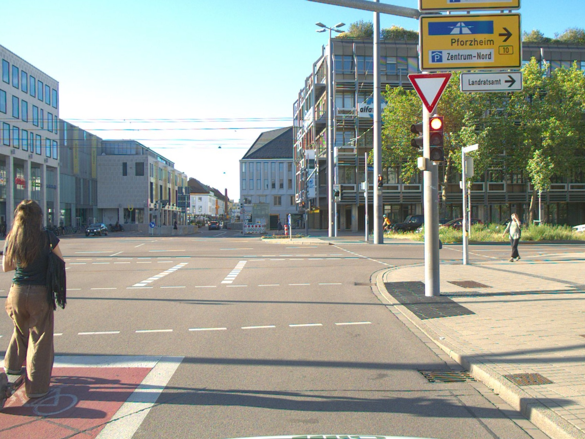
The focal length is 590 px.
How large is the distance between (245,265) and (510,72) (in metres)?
10.1

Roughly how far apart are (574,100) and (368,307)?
56.3 m

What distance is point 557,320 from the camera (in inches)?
319

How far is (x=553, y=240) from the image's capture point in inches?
1169

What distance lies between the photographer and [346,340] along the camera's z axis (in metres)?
7.38

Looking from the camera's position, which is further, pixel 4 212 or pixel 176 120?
pixel 4 212

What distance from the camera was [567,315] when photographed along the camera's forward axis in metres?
8.49

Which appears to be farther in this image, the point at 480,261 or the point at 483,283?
the point at 480,261

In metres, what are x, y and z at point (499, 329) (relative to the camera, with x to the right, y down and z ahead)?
(2.74, 1.38, 7.76)

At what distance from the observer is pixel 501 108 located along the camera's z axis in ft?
220

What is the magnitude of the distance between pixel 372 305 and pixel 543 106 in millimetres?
58110

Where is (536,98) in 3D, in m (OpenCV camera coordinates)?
(24.27, -11.48, 58.17)

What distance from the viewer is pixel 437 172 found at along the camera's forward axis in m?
73.6

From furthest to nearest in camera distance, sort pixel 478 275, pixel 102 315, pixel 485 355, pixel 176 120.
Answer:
1. pixel 176 120
2. pixel 478 275
3. pixel 102 315
4. pixel 485 355

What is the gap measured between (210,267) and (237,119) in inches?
699

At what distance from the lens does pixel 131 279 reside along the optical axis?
47.1 feet

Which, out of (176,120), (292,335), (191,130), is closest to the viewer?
(292,335)

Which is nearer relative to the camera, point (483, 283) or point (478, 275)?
point (483, 283)

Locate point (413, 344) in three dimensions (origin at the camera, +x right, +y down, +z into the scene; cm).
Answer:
(146, 144, 711)

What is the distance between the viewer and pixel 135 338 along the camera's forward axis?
24.3ft

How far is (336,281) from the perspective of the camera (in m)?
13.7

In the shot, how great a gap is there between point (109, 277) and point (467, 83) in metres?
9.50

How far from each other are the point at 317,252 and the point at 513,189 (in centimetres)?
5143
